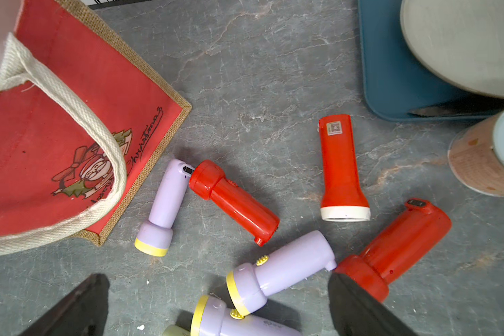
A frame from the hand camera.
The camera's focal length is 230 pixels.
**Question:** How far from the tips of my gripper is the red flashlight at (422, 224)? Roughly is fine.
**Answer:** about 24 cm

